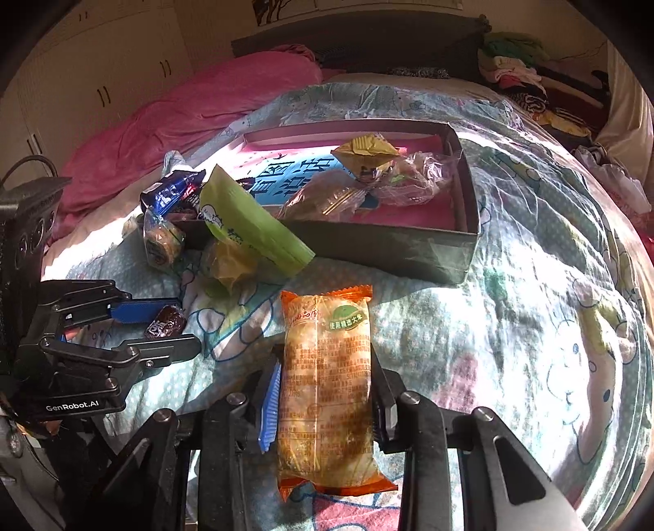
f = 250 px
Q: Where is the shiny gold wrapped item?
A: It is in the open box on the bed, on top of other wrapped items.
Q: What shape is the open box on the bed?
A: The box is rectangular.
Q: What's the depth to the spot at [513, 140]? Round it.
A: 29 centimetres
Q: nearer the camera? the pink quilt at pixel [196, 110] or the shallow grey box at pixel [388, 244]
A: the shallow grey box
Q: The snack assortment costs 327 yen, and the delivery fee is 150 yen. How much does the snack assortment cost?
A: 327 yen
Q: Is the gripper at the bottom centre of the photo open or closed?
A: It is partly open, with its jaws on either side of a snack packet.
